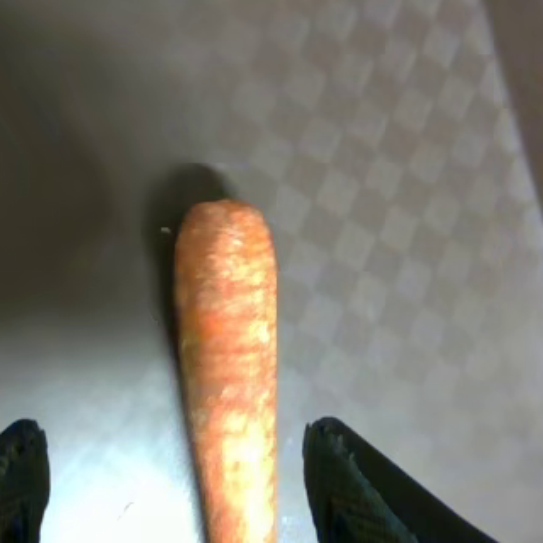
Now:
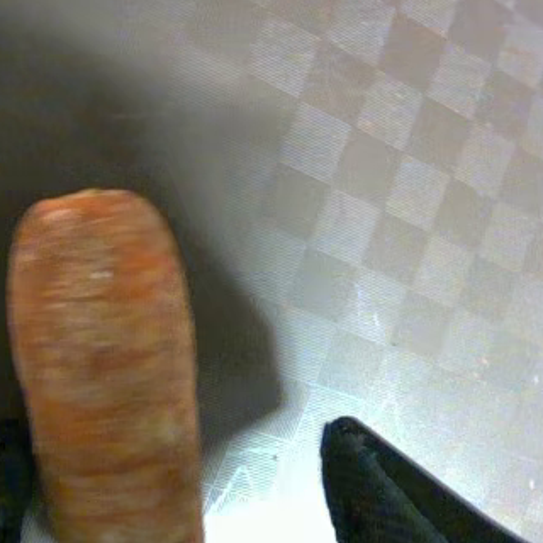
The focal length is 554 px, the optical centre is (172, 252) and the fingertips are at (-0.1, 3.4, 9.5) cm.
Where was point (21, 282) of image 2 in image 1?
[191, 244]
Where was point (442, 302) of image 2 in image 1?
[412, 300]
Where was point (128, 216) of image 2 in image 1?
[249, 213]
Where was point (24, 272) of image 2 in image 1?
[194, 238]
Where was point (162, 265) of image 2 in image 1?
[265, 241]
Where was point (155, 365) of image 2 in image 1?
[260, 295]
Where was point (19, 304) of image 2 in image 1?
[188, 256]
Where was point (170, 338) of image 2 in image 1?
[268, 282]
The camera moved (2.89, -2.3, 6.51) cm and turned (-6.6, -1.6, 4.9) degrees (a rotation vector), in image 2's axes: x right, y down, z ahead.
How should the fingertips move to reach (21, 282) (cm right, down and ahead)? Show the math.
Match in image 1: (191, 244)
Lens distortion: small
With the camera's turn undone = (191, 244) rotated by (6.6, 1.6, -4.9) degrees = (203, 178)
Shift in x = 203 − 21 = 182 px
Pixels from centre = 203 − 172 = 31 px
Depth = (focal length × move right − pixels from centre × move ahead) / shift = (554 × 2.89 − 31 × 6.51) / 182 = (1601.06 − 201.81) / 182 = 1399.25 / 182 = 7.7 cm
Right of the camera = (x − centre x) × depth / focal length = (21 − 172) × 7.7 / 554 = -2.1 cm
Down from the camera = (y − centre y) × depth / focal length = (282 − 252) × 7.7 / 554 = 0.4 cm
Offset = (right, down, depth) − fingertips = (-2.1, 0.4, 7.7) − (-0.1, 3.4, 9.5) = (-2.0, -3.0, -1.8) cm
Between the fingers? no
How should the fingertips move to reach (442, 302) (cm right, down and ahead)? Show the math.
Match in image 1: (412, 300)
Lens distortion: small
With the camera's turn undone = (412, 300) rotated by (6.6, 1.6, -4.9) degrees = (431, 215)
Shift in y = 215 − 302 = -87 px
Pixels from centre = 215 − 252 = -37 px
Depth = (focal length × move down − pixels from centre × move ahead) / shift = (554 × (-2.3) − (-37) × 6.51) / (-87) = (-1274.2 − (-240.87)) / (-87) = -1033.33 / (-87) = 11.9 cm
Right of the camera = (x − centre x) × depth / focal length = (442 − 172) × 11.9 / 554 = 5.8 cm
Down from the camera = (y − centre y) × depth / focal length = (302 − 252) × 11.9 / 554 = 1.1 cm
Offset = (right, down, depth) − fingertips = (5.8, 1.1, 11.9) − (-0.1, 3.4, 9.5) = (5.9, -2.3, 2.4) cm
Between the fingers? no
